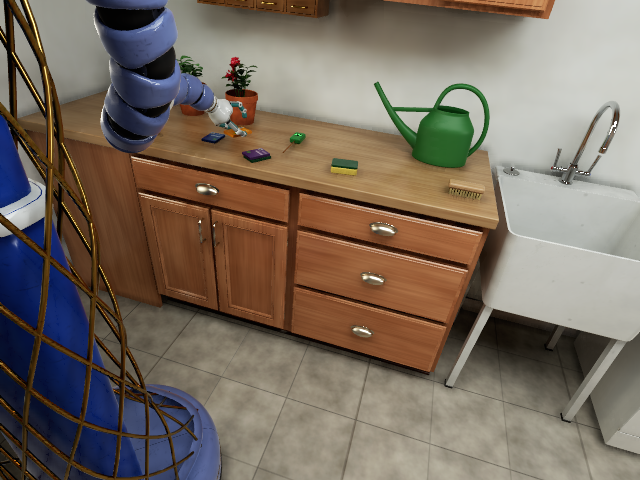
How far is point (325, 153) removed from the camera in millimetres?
1573

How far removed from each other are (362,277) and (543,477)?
1025 mm

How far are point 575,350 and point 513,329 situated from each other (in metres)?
0.306

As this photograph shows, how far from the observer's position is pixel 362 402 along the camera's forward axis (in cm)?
170.2

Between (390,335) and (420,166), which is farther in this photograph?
(390,335)

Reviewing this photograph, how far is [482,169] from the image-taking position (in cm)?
157.2

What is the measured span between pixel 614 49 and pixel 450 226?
91.7 centimetres

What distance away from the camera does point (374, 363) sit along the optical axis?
73.86 inches

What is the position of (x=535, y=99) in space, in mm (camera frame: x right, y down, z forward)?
(870, -567, 1595)

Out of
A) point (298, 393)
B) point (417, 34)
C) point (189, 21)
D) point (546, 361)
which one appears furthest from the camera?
point (546, 361)

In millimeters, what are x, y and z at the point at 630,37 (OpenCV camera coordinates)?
(1107, -722, 1409)

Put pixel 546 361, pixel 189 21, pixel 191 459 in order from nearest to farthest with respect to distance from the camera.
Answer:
1. pixel 191 459
2. pixel 189 21
3. pixel 546 361

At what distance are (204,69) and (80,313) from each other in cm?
155.3

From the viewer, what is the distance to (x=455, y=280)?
142.5cm

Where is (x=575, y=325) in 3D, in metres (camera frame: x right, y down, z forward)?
(0.920, 0.308, 1.423)

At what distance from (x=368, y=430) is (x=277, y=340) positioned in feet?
1.962

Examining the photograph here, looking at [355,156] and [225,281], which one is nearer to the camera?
[355,156]

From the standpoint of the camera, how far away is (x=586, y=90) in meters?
1.530

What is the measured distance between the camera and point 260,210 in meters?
1.507

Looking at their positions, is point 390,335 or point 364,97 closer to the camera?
point 390,335

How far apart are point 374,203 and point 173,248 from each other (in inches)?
37.74

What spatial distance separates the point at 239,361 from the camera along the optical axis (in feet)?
5.978

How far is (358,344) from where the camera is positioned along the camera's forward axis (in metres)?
1.746
